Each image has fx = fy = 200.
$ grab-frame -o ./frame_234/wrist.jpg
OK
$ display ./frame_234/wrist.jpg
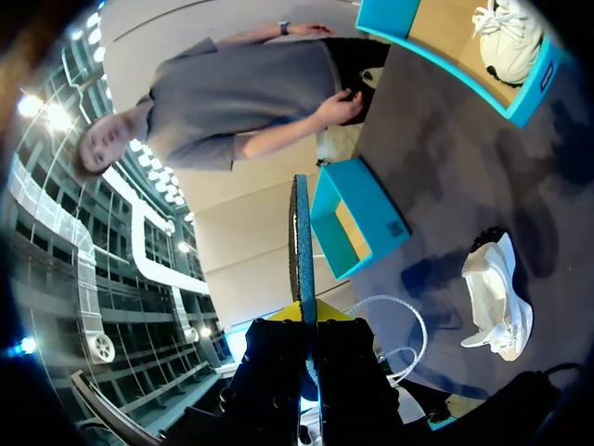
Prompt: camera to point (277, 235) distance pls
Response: 7.3 feet

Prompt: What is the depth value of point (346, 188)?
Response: 1.7 feet

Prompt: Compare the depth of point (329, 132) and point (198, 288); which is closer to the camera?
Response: Point (329, 132)

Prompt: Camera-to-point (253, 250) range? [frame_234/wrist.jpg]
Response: 6.9 feet

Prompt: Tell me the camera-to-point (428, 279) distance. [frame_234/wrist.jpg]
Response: 1.5 feet

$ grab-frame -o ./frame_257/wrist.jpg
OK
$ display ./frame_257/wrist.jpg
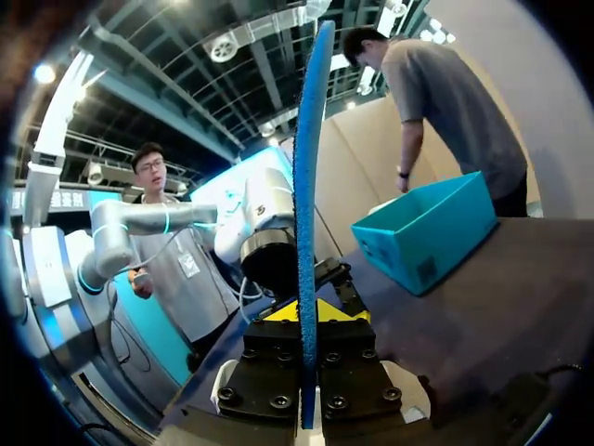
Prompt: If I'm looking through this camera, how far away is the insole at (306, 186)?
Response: 0.2 feet

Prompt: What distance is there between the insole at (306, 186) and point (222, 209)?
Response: 6.4 feet

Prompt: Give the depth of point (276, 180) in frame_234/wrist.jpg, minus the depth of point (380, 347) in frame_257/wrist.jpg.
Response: 7.2 feet

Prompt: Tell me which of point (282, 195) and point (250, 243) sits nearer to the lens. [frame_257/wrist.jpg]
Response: Point (250, 243)

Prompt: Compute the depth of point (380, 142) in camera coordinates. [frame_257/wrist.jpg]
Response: 6.3 feet

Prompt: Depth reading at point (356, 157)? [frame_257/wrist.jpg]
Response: 6.4 feet

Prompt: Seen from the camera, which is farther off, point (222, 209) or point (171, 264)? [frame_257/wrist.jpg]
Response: Point (222, 209)

